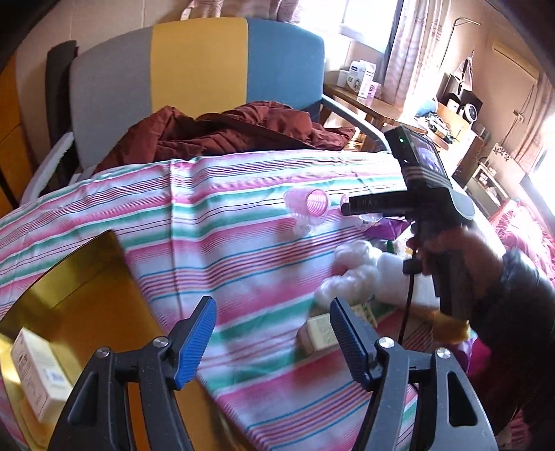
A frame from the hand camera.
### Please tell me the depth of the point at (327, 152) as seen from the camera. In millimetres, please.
It's about 440mm away.

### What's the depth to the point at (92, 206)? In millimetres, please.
254mm or so.

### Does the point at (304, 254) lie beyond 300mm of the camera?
no

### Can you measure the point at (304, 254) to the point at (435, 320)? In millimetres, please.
Best guess: 197mm.

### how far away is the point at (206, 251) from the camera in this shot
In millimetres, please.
Close to 250mm.

